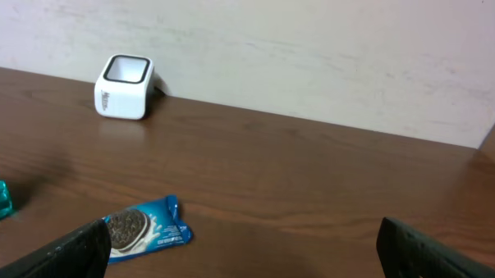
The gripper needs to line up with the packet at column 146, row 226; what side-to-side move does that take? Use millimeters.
left: 90 mm
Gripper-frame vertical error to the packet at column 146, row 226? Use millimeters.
down: 105 mm
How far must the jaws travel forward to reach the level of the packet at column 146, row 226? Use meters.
approximately 0.128 m
